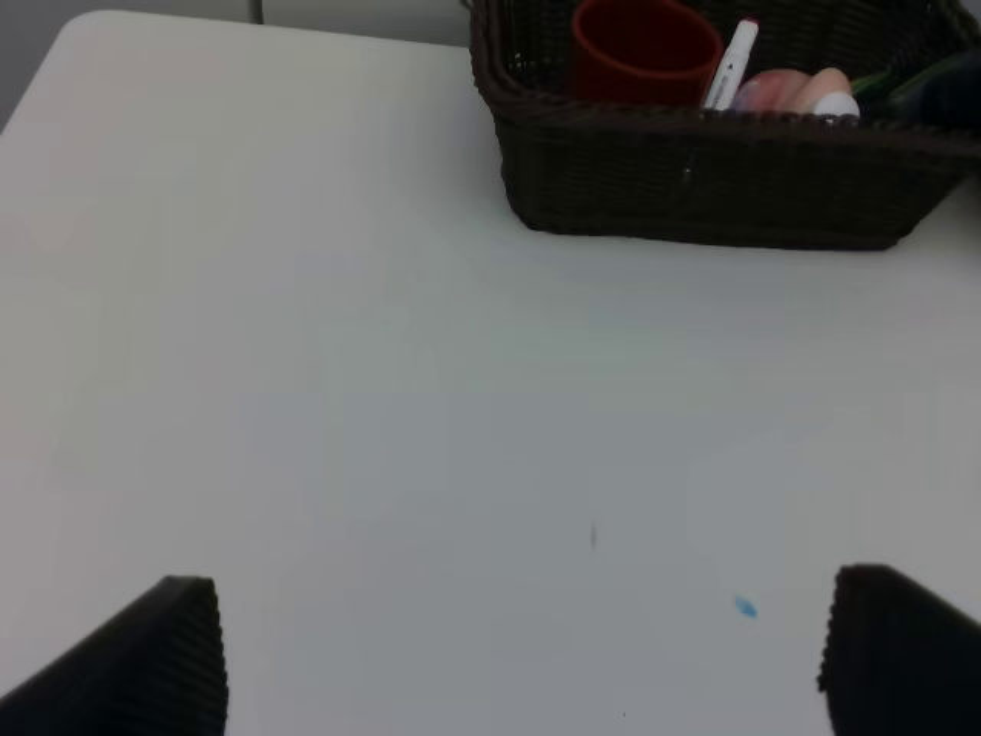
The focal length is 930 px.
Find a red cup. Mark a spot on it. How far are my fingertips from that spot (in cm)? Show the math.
Where the fingertips would meet: at (524, 600), depth ≈ 12.4 cm
Red cup: at (646, 51), depth ≈ 57.1 cm
Ahead = object depth − fingertip depth = 57.1 − 12.4 = 44.7 cm
Right of the fingertips ≈ 8.6 cm
Down from the fingertips ≈ -22.7 cm
Total distance = √(ahead² + right² + down²) = √(44.7² + 8.6² + (-22.7)²) = 50.9 cm
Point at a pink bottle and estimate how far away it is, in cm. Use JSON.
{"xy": [793, 91], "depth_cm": 56.1}
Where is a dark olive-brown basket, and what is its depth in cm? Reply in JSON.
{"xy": [719, 177], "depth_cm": 50.3}
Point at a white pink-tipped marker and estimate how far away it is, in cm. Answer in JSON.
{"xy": [731, 63], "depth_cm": 54.5}
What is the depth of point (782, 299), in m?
0.544
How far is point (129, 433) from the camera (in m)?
0.437
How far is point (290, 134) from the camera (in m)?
0.588
